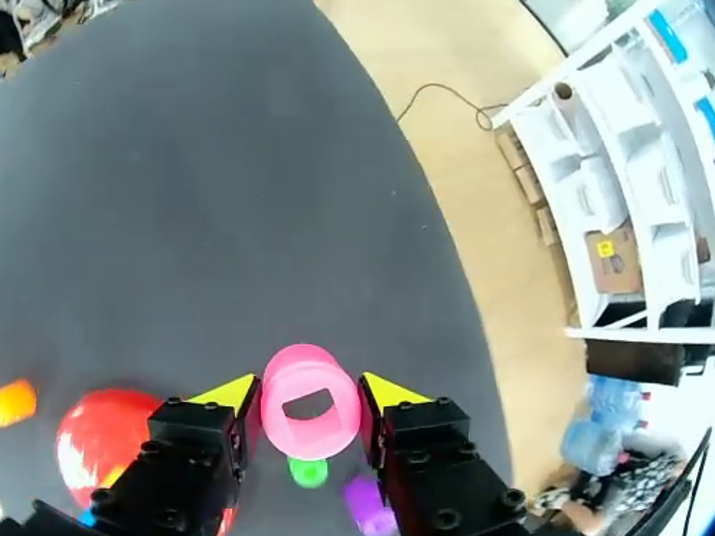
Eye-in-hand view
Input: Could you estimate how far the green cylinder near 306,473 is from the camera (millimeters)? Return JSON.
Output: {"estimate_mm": 163}
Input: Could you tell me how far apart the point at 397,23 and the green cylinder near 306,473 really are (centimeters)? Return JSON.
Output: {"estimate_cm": 173.4}
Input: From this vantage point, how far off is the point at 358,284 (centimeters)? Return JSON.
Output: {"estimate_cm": 23.7}
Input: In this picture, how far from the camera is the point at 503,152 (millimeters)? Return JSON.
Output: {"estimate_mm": 1241}
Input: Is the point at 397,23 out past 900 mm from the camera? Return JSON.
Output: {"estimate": true}
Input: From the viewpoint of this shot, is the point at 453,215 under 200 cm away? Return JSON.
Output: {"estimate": true}
